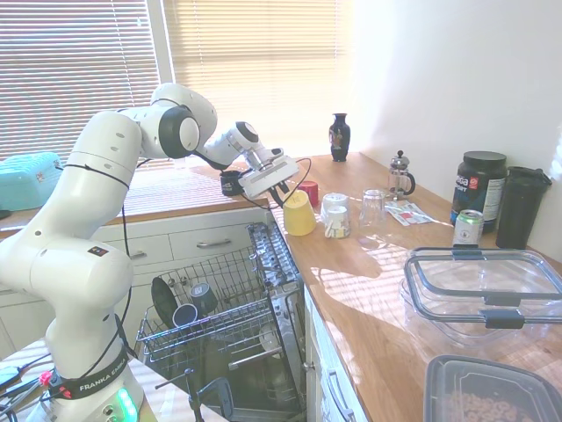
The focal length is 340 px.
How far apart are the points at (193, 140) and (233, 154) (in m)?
0.195
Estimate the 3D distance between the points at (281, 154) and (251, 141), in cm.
12.5
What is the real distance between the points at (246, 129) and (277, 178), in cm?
19.1
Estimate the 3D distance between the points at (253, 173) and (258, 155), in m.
0.063
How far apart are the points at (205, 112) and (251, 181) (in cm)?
33.4
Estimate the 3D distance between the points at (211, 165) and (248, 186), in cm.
13.6
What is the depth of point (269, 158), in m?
1.137
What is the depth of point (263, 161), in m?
1.128
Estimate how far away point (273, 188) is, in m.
1.137
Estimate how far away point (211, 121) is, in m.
0.872
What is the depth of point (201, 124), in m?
0.848
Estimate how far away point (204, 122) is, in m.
0.850
